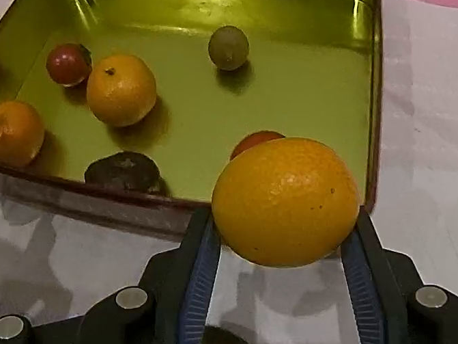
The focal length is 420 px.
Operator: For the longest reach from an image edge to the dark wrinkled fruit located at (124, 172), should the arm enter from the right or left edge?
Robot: right
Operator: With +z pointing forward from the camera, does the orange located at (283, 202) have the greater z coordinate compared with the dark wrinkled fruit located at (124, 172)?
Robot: no
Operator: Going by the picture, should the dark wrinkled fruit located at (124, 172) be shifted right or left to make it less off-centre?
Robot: right
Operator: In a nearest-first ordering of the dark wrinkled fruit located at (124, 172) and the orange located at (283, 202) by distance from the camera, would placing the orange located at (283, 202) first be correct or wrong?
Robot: correct
